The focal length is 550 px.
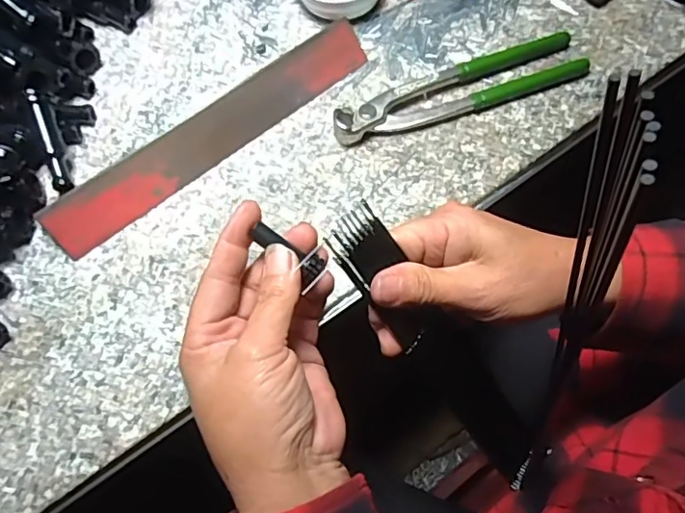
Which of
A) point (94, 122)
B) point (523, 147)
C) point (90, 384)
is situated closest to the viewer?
point (90, 384)

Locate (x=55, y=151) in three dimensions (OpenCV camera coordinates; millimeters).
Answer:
(-193, -69, 406)

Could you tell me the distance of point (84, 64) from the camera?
1.507 ft

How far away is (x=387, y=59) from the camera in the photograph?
0.453 metres

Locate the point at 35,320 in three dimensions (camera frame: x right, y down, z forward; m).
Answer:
(-0.193, 0.042, 0.368)

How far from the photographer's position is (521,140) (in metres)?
0.406

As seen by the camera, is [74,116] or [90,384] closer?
[90,384]

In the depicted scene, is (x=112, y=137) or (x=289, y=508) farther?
(x=112, y=137)

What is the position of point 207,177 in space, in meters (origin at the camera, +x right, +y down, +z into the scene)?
(-0.094, -0.055, 0.412)

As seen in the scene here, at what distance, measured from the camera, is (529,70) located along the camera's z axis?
439 millimetres

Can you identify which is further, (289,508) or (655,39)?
(655,39)

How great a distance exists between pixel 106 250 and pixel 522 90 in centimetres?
32.0

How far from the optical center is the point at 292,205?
39.4 centimetres

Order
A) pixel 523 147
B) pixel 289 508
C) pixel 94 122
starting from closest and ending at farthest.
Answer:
pixel 289 508 → pixel 523 147 → pixel 94 122

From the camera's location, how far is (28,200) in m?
0.391

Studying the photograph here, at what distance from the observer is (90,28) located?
1.583 feet

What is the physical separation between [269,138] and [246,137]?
0.016m

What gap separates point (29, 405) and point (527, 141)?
372mm

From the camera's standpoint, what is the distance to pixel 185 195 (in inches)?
15.97

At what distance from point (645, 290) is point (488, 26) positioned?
0.901ft

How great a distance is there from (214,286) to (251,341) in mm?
42

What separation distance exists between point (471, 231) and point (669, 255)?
118 mm

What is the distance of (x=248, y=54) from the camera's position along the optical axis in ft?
1.531
